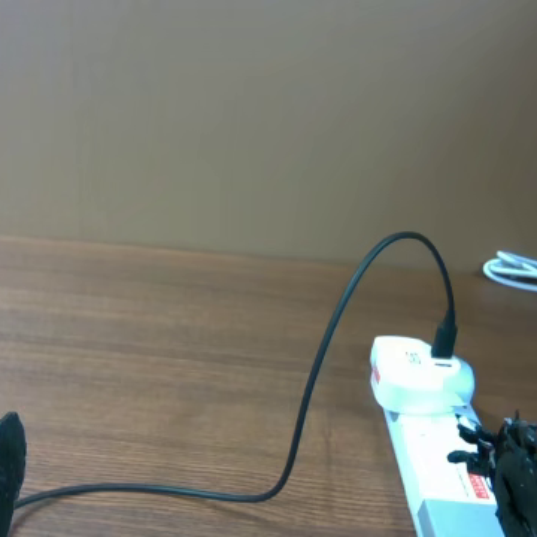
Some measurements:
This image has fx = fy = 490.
[INFO] jaw tip to the socket at [451, 463] distance: 26.1 centimeters
